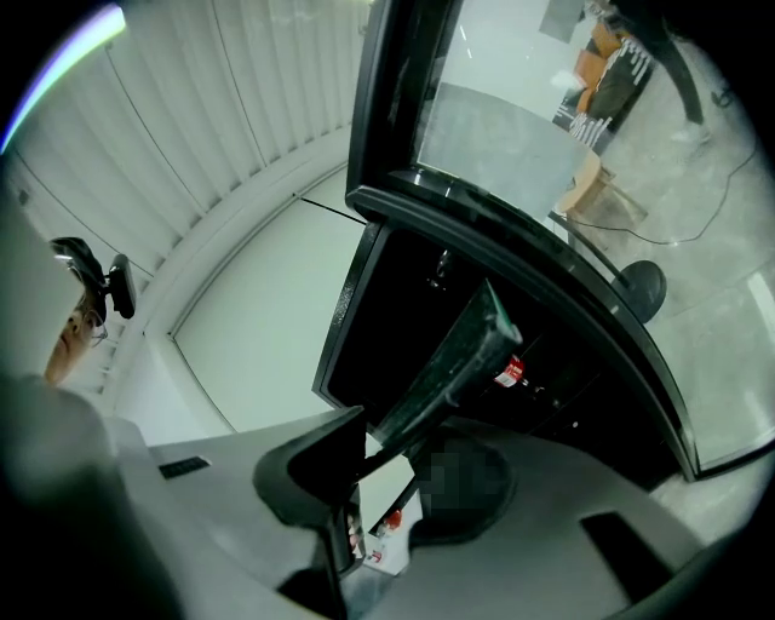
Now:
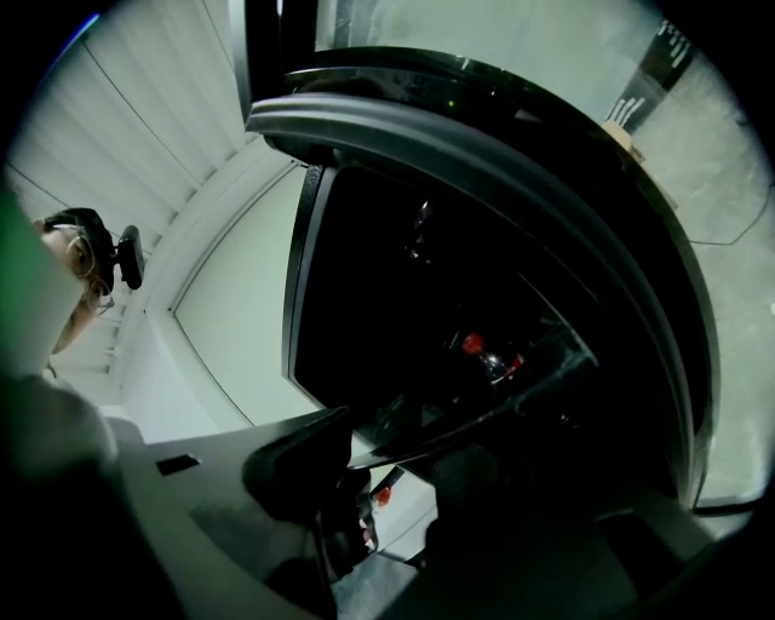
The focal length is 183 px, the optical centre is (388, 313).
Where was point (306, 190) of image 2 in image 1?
[365, 241]
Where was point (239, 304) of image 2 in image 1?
[241, 331]
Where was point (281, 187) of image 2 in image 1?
[281, 220]
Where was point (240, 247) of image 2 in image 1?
[242, 275]
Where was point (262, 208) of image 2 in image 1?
[264, 239]
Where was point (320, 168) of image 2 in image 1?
[377, 226]
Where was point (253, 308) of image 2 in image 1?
[256, 335]
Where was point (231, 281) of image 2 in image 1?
[233, 308]
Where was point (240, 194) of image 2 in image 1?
[243, 224]
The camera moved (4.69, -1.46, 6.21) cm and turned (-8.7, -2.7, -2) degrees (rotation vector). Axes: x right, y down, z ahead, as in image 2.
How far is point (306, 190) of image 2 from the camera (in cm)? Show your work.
In image 1: (365, 241)
Lens distortion: too large to triangulate
Depth ≈ 11.4 cm
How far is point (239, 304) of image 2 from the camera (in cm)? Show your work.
In image 1: (241, 331)
Lens distortion: too large to triangulate
Depth ≈ 97.4 cm
